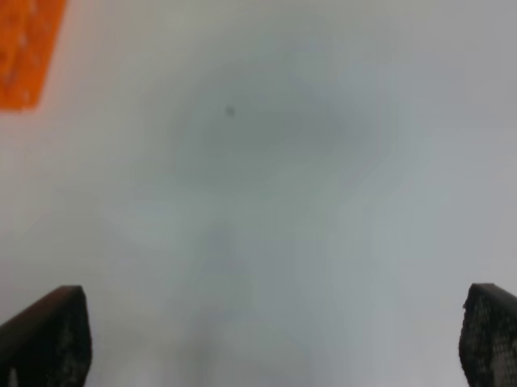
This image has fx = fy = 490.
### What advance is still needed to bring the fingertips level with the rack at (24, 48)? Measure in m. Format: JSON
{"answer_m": 0.302}

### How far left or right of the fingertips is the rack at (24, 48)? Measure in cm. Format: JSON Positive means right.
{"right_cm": -18.5}

